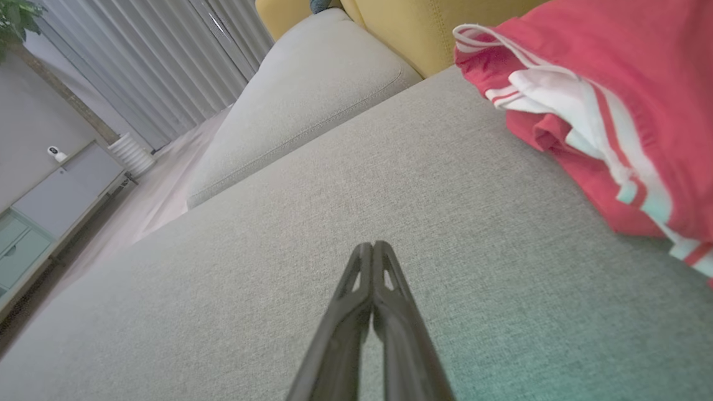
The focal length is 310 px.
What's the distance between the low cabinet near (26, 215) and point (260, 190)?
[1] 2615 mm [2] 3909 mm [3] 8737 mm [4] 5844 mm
1
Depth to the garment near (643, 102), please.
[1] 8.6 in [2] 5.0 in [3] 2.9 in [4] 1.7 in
2
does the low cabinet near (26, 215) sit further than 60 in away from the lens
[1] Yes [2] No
1
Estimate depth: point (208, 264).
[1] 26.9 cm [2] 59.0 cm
1
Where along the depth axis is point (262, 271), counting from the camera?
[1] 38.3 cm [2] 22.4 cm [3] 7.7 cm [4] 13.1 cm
2
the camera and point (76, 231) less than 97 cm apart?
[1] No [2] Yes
1
